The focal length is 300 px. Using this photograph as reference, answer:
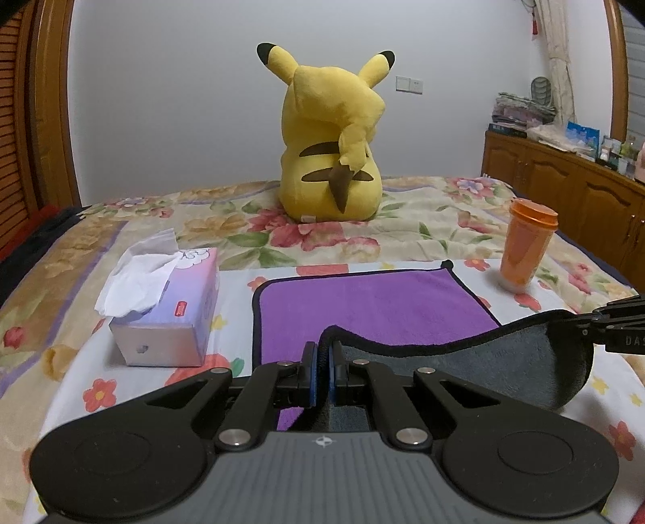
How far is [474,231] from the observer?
0.644 meters

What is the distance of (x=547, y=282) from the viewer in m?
0.452

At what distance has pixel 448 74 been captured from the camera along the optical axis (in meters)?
1.362

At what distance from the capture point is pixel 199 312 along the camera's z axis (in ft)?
0.859

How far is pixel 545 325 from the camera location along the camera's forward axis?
0.687 feet

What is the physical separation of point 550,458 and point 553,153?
166.5cm

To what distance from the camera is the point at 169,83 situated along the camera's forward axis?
1.142 meters

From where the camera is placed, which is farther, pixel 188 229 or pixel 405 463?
pixel 188 229

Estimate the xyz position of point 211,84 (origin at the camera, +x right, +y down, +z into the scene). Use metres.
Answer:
(-0.583, -0.990, 1.211)

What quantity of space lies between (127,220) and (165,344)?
52.6 cm

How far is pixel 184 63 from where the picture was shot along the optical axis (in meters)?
1.106

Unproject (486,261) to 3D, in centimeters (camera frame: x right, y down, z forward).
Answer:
(28.8, -3.1, 48.6)

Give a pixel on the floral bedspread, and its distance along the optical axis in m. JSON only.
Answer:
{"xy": [423, 226], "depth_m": 0.640}

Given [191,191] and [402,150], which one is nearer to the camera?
[191,191]

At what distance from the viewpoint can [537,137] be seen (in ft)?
3.918

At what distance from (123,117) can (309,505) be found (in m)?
1.809

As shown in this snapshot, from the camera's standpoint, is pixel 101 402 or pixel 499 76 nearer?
pixel 101 402

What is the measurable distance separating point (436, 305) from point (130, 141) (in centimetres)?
168.4
